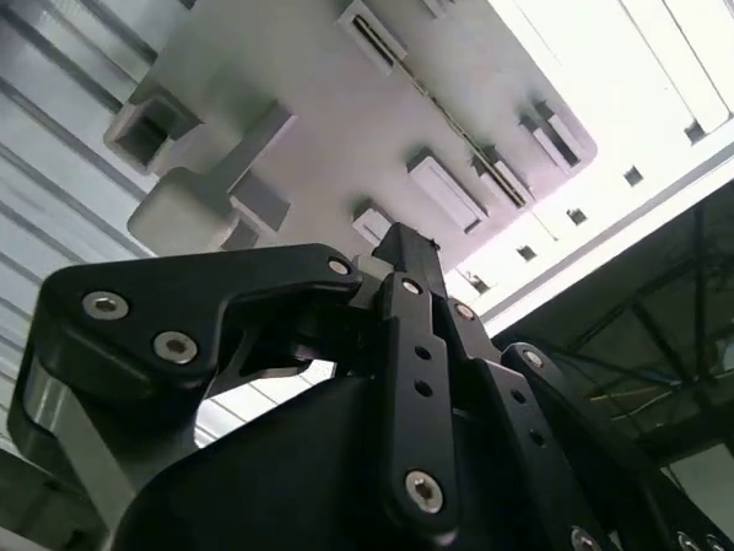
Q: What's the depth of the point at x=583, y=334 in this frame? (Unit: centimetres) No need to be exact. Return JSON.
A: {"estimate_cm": 134}
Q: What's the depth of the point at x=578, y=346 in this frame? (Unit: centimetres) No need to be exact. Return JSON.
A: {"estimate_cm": 136}
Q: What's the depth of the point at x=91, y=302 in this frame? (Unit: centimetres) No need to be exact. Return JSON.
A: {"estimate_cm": 7}
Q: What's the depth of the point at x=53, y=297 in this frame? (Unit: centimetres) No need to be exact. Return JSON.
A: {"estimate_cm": 7}
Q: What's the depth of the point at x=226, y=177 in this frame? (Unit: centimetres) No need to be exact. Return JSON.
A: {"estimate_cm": 19}
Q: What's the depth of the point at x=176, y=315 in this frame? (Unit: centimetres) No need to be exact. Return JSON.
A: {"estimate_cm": 8}
